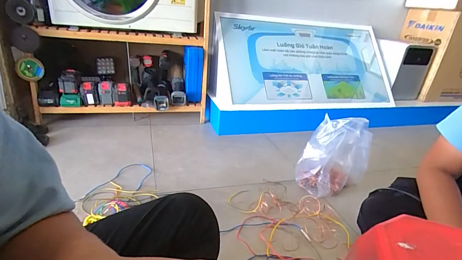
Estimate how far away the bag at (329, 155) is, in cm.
101.1
